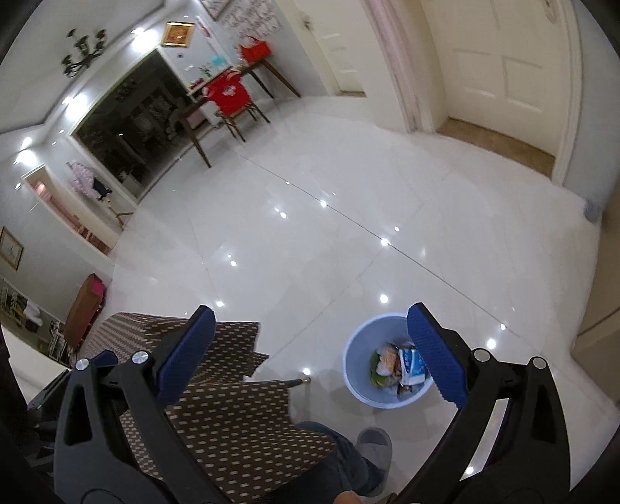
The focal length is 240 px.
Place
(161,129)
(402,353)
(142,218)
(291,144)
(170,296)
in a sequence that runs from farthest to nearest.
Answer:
(161,129), (142,218), (291,144), (170,296), (402,353)

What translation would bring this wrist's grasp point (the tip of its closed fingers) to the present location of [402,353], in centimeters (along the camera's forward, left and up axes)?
(51.6, -28.3, -31.8)

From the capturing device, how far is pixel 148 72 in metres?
2.942

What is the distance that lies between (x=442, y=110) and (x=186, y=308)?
82.03 inches

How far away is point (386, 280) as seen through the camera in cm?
90.3

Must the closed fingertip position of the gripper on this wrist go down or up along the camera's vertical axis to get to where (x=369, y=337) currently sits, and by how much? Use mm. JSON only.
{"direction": "down", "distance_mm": 249}

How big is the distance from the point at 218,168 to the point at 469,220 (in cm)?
235.7

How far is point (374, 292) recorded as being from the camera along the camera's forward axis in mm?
899

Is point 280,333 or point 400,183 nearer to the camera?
point 280,333

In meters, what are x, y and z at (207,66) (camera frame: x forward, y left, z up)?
(2.995, 1.763, 2.949)

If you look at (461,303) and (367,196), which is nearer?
(461,303)

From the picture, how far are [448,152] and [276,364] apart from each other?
1.387 meters

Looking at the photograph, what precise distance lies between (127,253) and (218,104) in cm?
217.5

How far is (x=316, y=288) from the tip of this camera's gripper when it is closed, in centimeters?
91.4

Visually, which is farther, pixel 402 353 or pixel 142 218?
pixel 142 218

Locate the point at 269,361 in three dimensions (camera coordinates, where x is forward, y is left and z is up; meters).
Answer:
(0.907, 0.172, -0.516)

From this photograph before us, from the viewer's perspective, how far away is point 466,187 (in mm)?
957

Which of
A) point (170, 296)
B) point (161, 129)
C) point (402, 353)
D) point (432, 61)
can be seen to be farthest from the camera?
point (161, 129)

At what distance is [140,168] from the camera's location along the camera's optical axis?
4.016 meters

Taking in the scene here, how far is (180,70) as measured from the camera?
9.298 ft

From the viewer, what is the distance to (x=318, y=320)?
0.932 meters

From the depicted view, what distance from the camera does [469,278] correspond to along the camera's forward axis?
0.745 metres

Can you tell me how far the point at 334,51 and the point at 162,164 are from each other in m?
3.901

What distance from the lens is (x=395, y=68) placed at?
1.003m

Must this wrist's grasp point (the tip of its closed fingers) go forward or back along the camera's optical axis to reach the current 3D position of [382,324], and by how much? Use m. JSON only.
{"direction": "forward", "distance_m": 0.491}

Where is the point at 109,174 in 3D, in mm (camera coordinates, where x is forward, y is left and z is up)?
(2936, 3496, 1136)

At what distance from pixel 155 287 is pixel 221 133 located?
2554 mm
